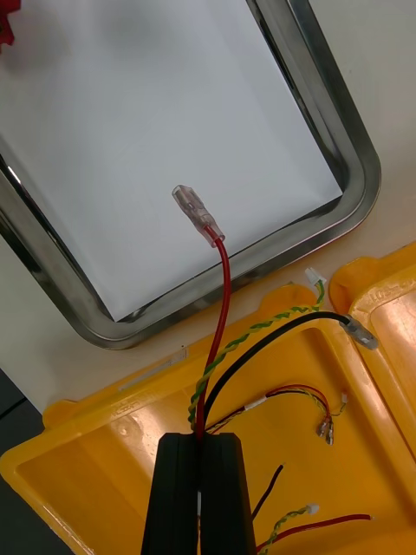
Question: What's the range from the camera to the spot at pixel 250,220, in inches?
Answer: about 10.5 inches

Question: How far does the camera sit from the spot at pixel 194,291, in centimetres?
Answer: about 27.2 centimetres

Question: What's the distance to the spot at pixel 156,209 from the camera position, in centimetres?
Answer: about 27.0 centimetres

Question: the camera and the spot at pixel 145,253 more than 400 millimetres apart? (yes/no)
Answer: no

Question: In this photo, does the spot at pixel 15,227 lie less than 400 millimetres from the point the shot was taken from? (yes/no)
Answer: yes

